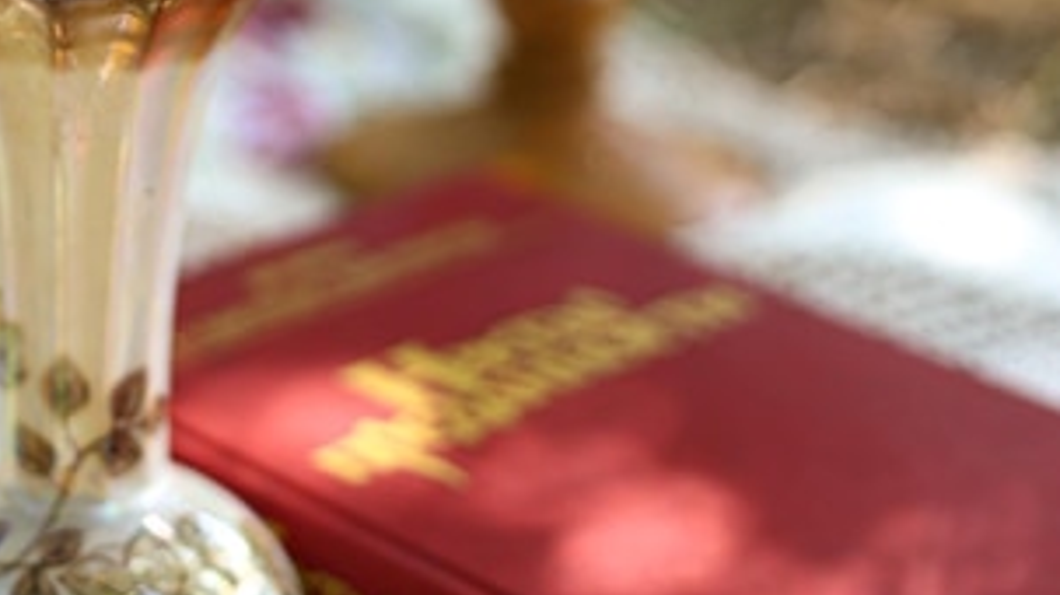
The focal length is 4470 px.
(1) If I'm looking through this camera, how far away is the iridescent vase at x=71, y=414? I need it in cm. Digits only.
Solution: 78.6
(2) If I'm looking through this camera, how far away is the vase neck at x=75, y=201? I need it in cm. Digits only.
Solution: 76.9
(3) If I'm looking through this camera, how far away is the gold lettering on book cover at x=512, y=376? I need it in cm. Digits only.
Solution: 88.7
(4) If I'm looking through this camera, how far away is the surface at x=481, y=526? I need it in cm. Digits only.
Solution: 82.2
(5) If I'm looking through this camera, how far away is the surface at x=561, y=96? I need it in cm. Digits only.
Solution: 112.2
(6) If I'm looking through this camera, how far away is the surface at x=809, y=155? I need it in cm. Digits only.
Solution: 117.0
